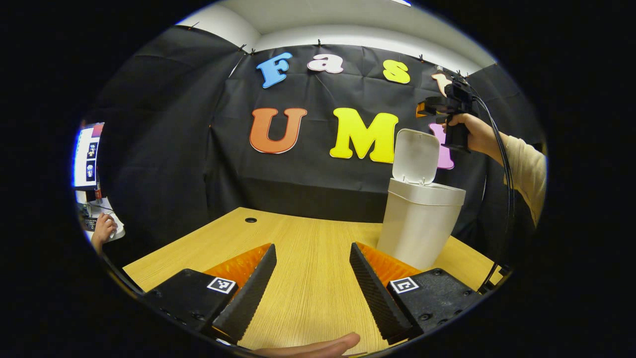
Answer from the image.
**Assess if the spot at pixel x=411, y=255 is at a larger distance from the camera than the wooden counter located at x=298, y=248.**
No.

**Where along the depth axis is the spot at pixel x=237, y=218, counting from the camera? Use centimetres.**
60.9 centimetres.

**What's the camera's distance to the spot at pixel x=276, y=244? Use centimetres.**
45.2 centimetres.

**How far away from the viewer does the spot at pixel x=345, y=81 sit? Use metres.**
0.692 metres.

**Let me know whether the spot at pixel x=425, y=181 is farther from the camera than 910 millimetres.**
No.

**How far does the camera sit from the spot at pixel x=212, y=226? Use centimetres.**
47.4 centimetres.

